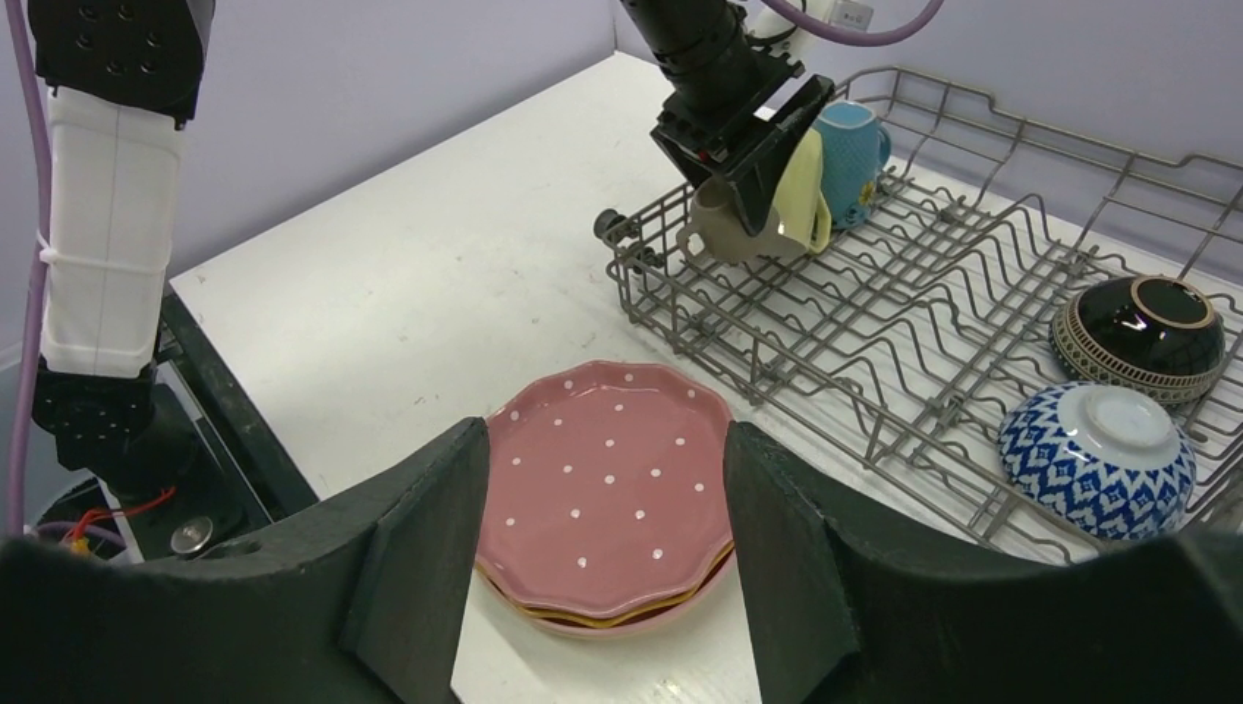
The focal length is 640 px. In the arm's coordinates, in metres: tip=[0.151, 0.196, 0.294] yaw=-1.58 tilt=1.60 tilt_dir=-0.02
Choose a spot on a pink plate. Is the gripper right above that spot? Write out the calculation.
Pink plate: at (606, 536)
Spot straight below the gripper: below the image
Gap right in the image ~ -0.027 m
Gap up in the image ~ 0.095 m
Image right, in the arm's axes = (cos(yaw), sin(yaw)) = (cos(-1.58), sin(-1.58)) = (-0.009, -1.000)
Image up, in the arm's axes = (-sin(yaw), cos(yaw)) = (1.000, -0.009)
Move = gap right * image right + gap up * image up = -0.027 * (-0.009, -1.000) + 0.095 * (1.000, -0.009) = (0.095, 0.026) m
Target = tip + move = (0.151, 0.196) + (0.095, 0.026) = (0.246, 0.222) m
Distance to move = sqrt(0.095**2 + 0.026**2) = 0.098 m
Lined up (within 0.02 m)? 0.098 >= 0.02, so no
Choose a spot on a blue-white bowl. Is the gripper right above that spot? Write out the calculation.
Blue-white bowl: at (1098, 455)
Spot straight below the gripper: below the image
Gap right in the image ~ 0.289 m
Gap up in the image ~ 0.131 m
Image right, in the arm's axes = (cos(yaw), sin(yaw)) = (cos(-1.58), sin(-1.58)) = (-0.009, -1.000)
Image up, in the arm's axes = (-sin(yaw), cos(yaw)) = (1.000, -0.009)
Move = gap right * image right + gap up * image up = 0.289 * (-0.009, -1.000) + 0.131 * (1.000, -0.009) = (0.128, -0.290) m
Target = tip + move = (0.151, 0.196) + (0.128, -0.290) = (0.279, -0.094) m
Distance to move = sqrt(0.128**2 + (-0.290)**2) = 0.317 m
Lined up (within 0.02 m)? 0.317 >= 0.02, so no
